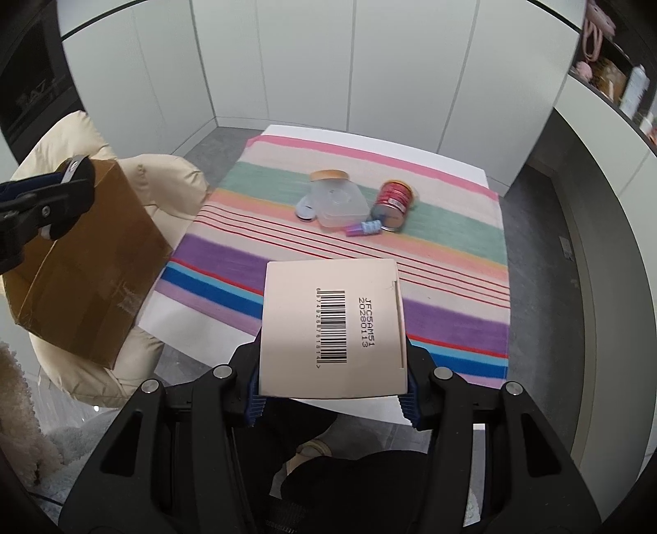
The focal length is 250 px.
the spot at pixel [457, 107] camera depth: 83.5 centimeters
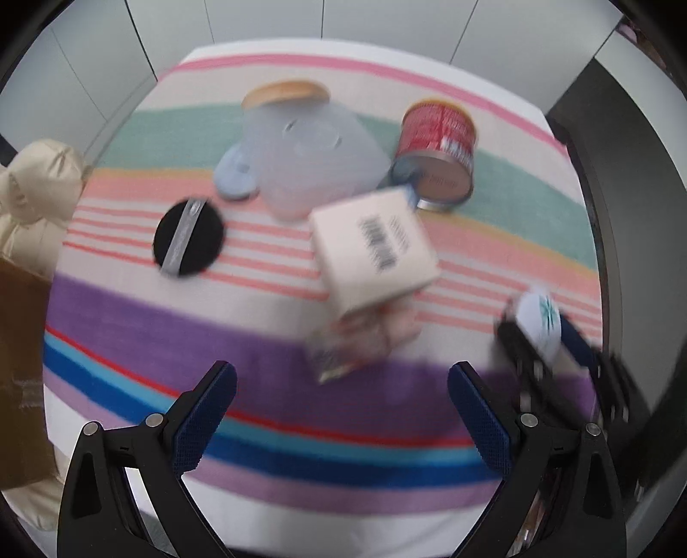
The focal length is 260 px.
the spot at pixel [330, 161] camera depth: 13.7 centimeters
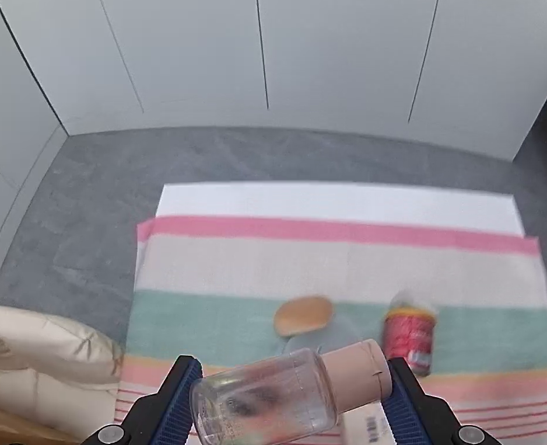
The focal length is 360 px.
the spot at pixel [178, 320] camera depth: 40.0 centimeters
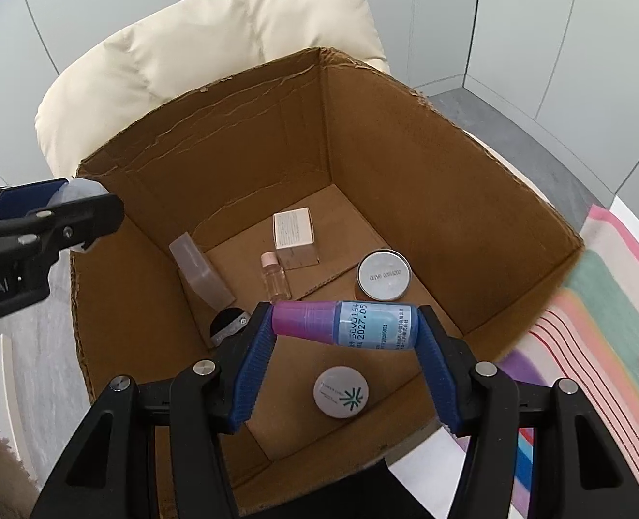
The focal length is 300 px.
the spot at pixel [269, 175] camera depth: 36.1 centimeters
